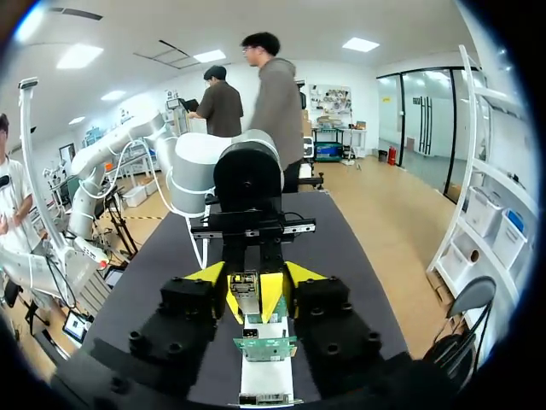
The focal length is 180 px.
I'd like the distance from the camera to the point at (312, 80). 3.228m
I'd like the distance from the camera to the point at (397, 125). 3.017m
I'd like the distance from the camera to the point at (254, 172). 0.171m
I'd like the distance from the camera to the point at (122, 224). 1.281m
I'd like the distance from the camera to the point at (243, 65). 3.101m
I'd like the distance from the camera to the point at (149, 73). 2.690m
